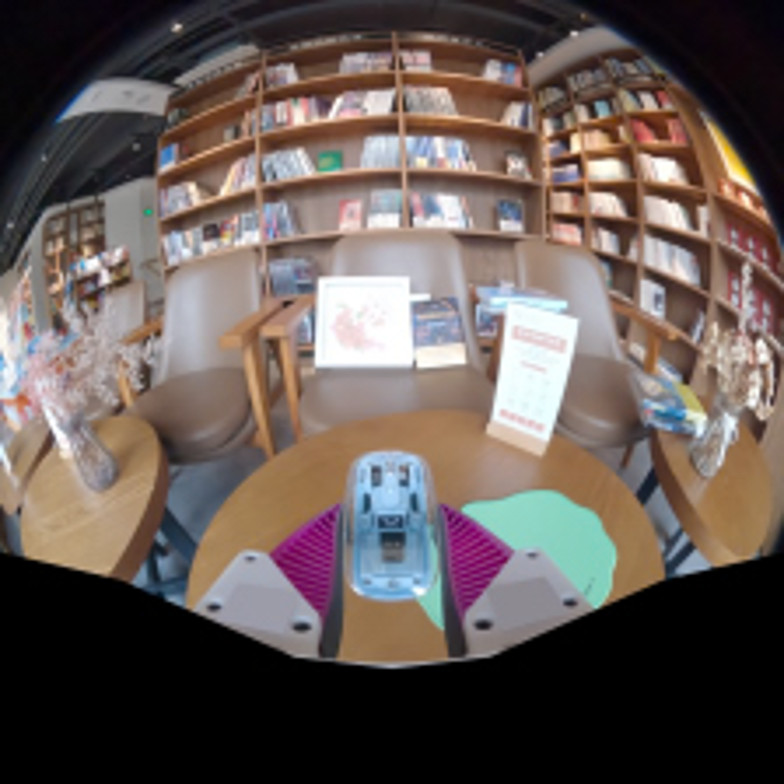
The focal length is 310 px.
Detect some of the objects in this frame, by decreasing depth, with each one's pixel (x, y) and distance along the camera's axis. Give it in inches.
- dark blue book: [509, 211], 65.2 in
- brown leather chair: [432, 260], 37.8 in
- white framed picture: [362, 320], 36.9 in
- dark blue book: [439, 334], 36.6 in
- brown leather chair: [208, 397], 32.1 in
- brown leather chair: [596, 411], 27.4 in
- round wooden side table: [302, 481], 16.2 in
- white sign card: [540, 344], 15.2 in
- mint green mat: [565, 530], 12.3 in

